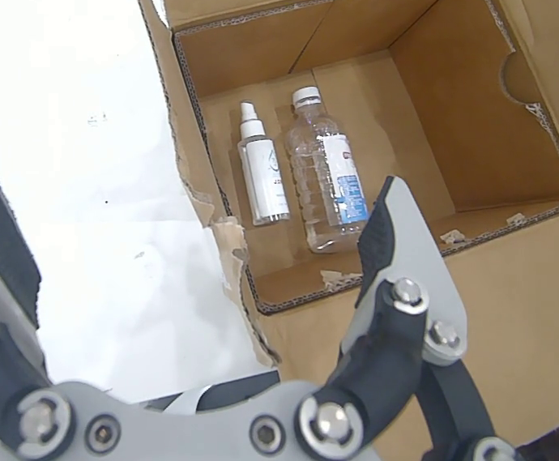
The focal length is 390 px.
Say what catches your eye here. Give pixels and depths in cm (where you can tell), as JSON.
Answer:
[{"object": "white spray bottle", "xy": [264, 168], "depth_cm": 41.8}, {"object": "clear water bottle", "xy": [326, 177]}, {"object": "open cardboard box", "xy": [534, 313], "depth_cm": 31.7}]

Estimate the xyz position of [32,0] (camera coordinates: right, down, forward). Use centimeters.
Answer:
(-30.5, -28.5, 39.1)

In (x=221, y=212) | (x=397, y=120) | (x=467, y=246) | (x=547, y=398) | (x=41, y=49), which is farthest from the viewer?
(x=397, y=120)

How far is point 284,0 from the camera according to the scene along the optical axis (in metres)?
0.310

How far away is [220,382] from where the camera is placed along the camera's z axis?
44.2 centimetres

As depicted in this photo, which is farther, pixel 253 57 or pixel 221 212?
pixel 253 57

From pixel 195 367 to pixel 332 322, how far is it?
0.671ft

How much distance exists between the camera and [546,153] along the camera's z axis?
1.258ft

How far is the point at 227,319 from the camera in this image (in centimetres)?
44.5

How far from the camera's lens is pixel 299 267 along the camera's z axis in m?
0.430

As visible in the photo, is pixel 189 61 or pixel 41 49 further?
pixel 41 49

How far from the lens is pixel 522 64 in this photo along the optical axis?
37.1cm

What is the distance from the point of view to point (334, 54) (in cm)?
46.3

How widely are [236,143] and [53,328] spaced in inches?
11.37

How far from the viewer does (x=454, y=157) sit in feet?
1.592

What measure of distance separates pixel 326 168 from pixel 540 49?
0.211 metres

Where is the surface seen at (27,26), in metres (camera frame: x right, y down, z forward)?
(-0.306, -0.248, 0.390)

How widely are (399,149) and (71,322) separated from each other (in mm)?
431
